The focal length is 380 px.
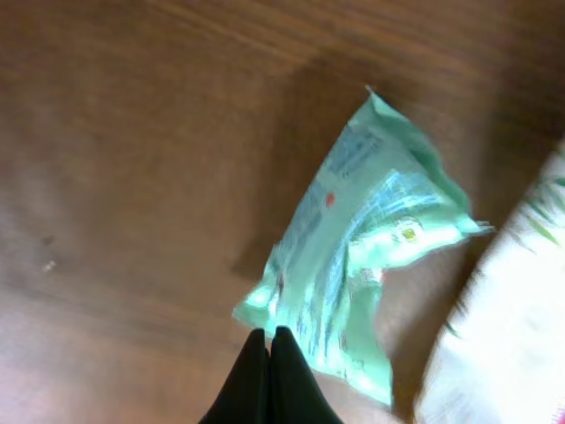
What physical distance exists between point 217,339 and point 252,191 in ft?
0.30

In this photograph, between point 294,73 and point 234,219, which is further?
point 234,219

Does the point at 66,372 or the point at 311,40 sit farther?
the point at 66,372

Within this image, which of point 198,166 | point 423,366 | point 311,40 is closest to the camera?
point 311,40

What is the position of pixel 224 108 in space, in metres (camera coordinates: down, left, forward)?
(-0.047, 0.027, 0.174)

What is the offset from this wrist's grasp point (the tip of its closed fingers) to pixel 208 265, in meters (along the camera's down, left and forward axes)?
(-0.006, 0.036, 0.106)

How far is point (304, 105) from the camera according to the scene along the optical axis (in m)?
0.17

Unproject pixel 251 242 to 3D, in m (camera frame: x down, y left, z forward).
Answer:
(0.015, 0.016, 0.195)

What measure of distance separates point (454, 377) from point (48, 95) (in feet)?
0.79

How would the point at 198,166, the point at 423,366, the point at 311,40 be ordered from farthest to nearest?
the point at 423,366 > the point at 198,166 > the point at 311,40

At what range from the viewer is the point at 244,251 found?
197mm

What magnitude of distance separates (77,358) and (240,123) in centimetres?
17.4

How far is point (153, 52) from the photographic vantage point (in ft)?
0.55

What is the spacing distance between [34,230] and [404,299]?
199 mm

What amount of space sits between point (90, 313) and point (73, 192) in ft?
0.24

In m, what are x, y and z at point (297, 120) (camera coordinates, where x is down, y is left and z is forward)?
(-0.041, -0.007, 0.174)

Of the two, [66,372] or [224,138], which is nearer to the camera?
[224,138]

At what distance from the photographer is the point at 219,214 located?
19.1 centimetres

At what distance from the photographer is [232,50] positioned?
0.17 meters

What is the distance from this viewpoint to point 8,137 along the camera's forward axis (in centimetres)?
18.2

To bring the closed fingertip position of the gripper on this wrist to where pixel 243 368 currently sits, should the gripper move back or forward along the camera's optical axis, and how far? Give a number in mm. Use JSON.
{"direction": "back", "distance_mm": 22}

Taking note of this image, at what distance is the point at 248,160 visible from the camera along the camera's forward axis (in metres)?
0.18

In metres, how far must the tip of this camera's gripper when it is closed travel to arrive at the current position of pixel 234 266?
0.11

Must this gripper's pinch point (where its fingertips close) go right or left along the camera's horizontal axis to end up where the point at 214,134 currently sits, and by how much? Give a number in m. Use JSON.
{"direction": "left", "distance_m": 0.029}

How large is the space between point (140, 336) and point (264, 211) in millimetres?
107

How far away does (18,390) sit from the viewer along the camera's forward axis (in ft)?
0.78

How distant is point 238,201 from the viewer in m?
0.19
